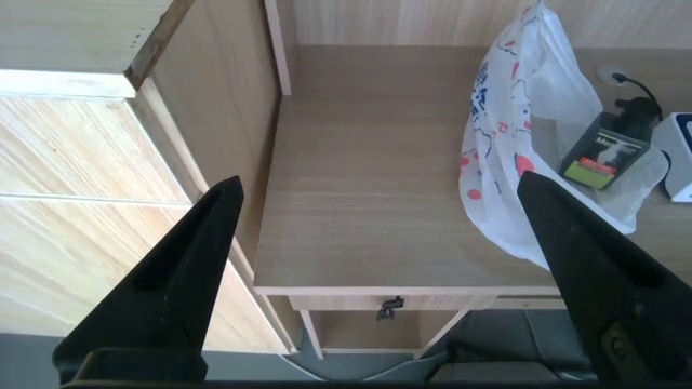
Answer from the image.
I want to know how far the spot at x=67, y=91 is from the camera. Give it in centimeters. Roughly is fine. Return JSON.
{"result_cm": 24}

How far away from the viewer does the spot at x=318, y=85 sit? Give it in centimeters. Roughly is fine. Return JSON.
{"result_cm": 61}

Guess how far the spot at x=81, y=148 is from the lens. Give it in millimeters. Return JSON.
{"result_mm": 285}

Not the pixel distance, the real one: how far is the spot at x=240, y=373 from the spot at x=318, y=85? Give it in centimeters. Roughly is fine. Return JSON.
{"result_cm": 82}

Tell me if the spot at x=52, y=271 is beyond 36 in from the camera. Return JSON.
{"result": false}

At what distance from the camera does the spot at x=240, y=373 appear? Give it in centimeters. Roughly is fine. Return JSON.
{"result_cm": 102}

